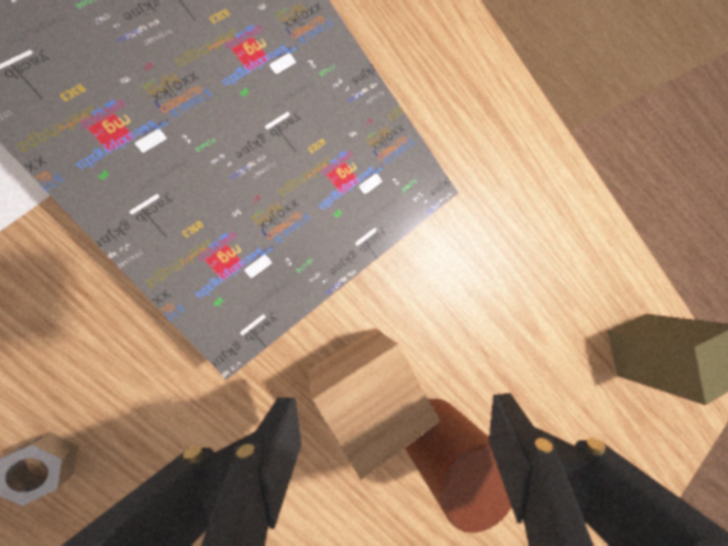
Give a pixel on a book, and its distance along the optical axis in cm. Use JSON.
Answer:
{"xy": [197, 146], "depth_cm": 12.5}

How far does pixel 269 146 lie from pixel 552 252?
16.6 centimetres

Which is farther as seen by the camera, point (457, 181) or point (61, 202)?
point (457, 181)

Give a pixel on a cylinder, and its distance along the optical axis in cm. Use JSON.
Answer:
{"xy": [460, 470], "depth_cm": 12.4}

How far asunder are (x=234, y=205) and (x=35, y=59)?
0.234 ft

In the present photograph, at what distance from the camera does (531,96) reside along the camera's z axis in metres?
0.187

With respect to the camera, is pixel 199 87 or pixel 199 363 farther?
pixel 199 363

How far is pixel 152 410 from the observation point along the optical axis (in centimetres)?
15.2

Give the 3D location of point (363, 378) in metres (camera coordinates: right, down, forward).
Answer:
(0.001, 0.041, 0.130)

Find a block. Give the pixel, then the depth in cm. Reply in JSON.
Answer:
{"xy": [680, 355], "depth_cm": 15.9}

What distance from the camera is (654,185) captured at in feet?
4.553

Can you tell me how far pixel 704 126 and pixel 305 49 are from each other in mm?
2219

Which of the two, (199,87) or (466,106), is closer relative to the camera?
(199,87)

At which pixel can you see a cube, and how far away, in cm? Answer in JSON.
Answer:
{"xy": [370, 401], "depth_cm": 13.1}

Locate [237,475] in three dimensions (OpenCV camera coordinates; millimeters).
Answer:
(-32, 53, 92)

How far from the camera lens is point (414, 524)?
0.577ft

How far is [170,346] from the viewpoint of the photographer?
15.4 centimetres

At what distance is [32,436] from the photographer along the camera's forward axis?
0.145 meters

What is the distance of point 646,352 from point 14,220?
309mm

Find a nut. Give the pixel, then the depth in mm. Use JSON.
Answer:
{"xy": [26, 481], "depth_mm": 141}

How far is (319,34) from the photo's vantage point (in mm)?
133

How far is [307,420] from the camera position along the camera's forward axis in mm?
165
